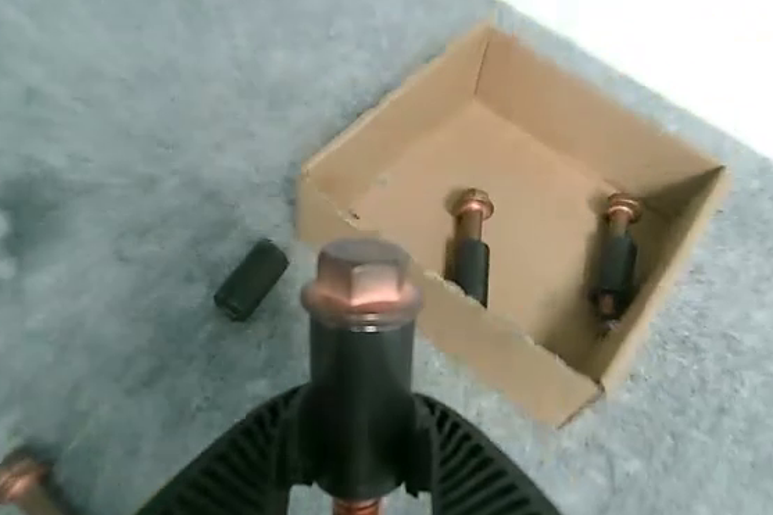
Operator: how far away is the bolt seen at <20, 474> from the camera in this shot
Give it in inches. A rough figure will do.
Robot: 9
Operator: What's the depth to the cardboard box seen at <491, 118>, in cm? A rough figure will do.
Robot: 37
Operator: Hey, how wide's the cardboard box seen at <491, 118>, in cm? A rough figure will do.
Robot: 15
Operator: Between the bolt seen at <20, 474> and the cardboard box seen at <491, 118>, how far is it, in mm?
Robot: 290
